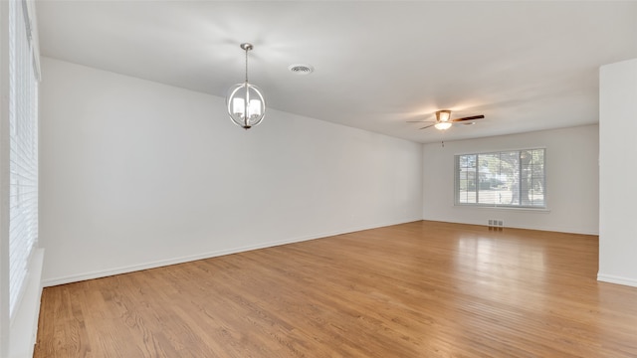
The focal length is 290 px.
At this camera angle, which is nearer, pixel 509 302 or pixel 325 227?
pixel 509 302

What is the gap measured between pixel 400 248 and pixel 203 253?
10.8ft

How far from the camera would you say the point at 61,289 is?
305 cm

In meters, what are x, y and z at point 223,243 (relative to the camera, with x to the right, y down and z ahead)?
(-1.51, 1.02, 4.55)

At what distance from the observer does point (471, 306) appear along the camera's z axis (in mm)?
2627

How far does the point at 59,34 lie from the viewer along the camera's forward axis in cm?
267

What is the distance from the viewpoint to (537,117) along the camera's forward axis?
5660 mm

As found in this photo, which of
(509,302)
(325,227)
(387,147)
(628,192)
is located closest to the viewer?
(509,302)

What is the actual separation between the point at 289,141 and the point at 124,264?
320 cm

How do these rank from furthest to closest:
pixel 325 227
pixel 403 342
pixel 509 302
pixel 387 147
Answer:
1. pixel 387 147
2. pixel 325 227
3. pixel 509 302
4. pixel 403 342

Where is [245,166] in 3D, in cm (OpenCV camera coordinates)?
(-123, -21, 482)

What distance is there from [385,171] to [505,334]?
19.1 ft

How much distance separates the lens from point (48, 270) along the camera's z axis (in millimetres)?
3123

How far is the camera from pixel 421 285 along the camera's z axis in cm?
316

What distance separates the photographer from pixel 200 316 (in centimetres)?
246

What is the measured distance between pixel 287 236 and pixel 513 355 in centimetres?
404

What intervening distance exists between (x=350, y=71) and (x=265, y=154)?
7.47 feet

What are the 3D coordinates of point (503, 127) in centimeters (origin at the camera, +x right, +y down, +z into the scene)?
(424, -118, 657)

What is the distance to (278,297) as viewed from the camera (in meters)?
2.87

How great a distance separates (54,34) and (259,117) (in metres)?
2.03

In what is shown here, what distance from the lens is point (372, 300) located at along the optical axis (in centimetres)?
276

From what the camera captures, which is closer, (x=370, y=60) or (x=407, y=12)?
(x=407, y=12)

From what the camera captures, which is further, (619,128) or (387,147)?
(387,147)
